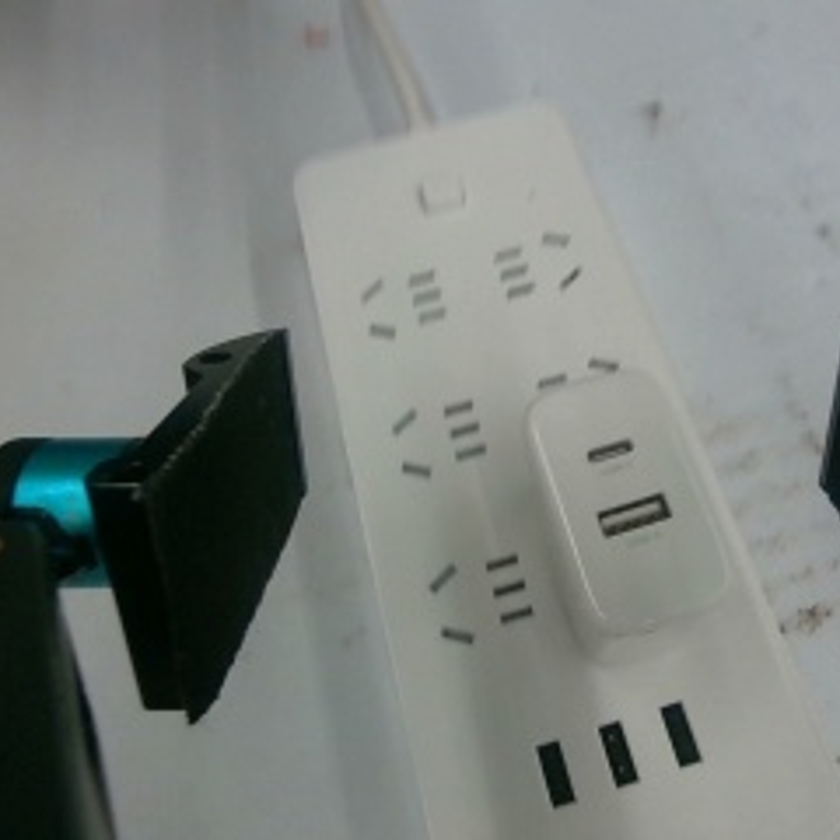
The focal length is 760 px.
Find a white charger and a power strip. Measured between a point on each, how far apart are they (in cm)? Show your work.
White charger: at (642, 540), depth ≈ 17.6 cm
Power strip: at (474, 288), depth ≈ 21.2 cm
Offset in the image plane ≈ 7.6 cm
Depth offset = 21.2 - 17.6 = 3.6 cm
Total distance = √(offset in the image plane² + depth offset²) = √(7.6² + 3.6²) = 8.4 cm
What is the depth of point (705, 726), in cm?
16.1
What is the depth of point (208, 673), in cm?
8.3
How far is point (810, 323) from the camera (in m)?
0.232
